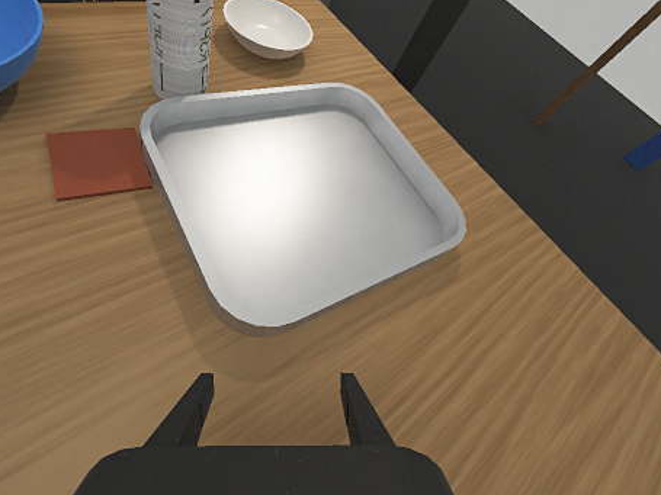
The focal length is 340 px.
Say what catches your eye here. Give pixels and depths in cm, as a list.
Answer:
- can [179,38]: 27.7 cm
- tray [294,199]: 32.6 cm
- tile [96,163]: 26.9 cm

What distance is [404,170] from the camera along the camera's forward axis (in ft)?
1.323

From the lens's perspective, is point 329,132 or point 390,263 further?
point 329,132

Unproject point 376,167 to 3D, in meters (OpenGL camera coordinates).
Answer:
(0.052, 0.090, -0.392)

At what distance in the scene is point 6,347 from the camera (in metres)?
0.191

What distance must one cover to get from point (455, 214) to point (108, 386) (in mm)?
334

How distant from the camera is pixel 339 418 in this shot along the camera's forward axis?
245 millimetres

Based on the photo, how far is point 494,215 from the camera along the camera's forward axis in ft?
1.403

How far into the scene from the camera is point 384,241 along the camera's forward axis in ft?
1.116

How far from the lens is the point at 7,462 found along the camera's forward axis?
16.8 centimetres

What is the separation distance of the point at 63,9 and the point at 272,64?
0.767 ft

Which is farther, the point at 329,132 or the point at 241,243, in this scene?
the point at 329,132

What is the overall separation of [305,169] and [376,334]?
0.177m

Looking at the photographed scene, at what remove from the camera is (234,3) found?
16.52 inches

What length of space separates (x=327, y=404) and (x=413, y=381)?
0.249ft

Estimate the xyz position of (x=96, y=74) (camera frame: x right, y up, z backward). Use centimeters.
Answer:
(-23.2, 17.2, -32.0)

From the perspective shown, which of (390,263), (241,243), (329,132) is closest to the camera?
(241,243)

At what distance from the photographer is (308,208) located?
1.074 ft
